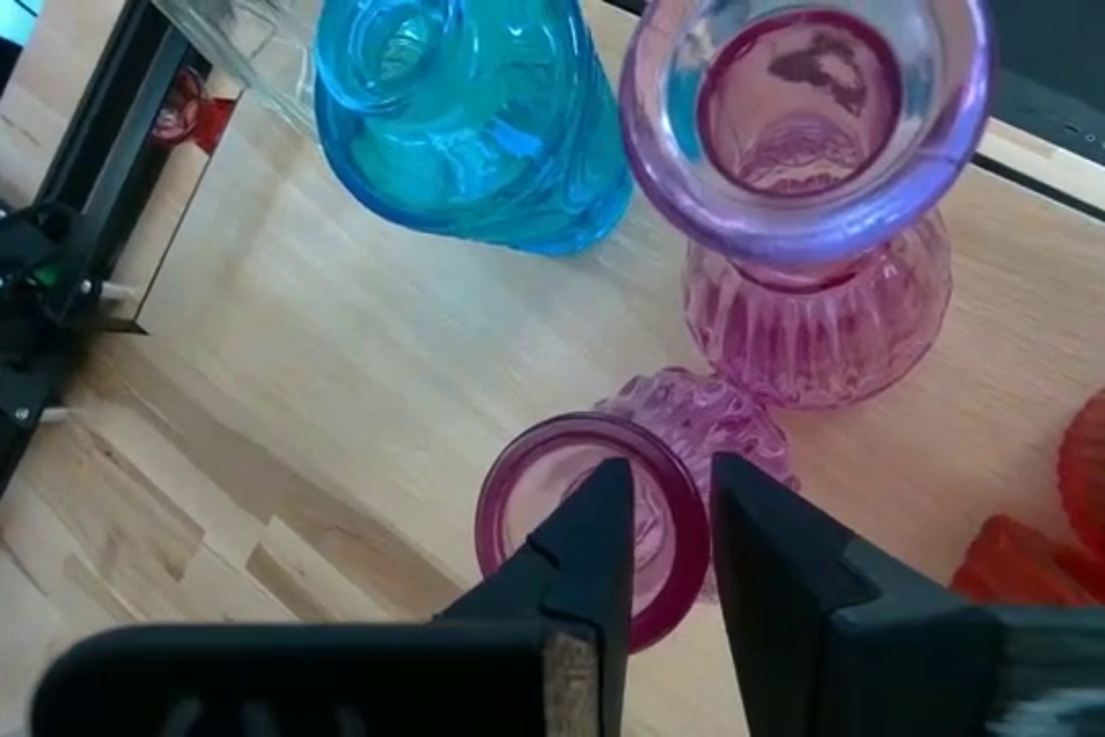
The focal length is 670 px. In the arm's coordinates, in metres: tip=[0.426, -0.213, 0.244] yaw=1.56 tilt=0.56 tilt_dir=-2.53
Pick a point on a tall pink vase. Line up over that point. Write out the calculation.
Tall pink vase: at (811, 308)
Going straight down, the gripper lands at: (673, 482)
Offset right in the picture ≈ 0.021 m
Offset up in the picture ≈ 0.033 m
Picture right, in the arm's axes = (cos(yaw), sin(yaw)) = (cos(1.56), sin(1.56)) = (0.011, 1.000)
Picture up, in the arm's axes = (-sin(yaw), cos(yaw)) = (-1.000, 0.011)
Move = offset right × picture right + offset up × picture up = 0.021 × (0.011, 1.000) + 0.033 × (-1.000, 0.011) = (-0.033, 0.021) m
Goal = tip + move = (0.426, -0.213) + (-0.033, 0.021) = (0.393, -0.192) m
Length of the move = √((-0.033)² + 0.021²) = 0.039 m
Lined up before moving (within 0.02 m)? 0.039 ≥ 0.02, so no
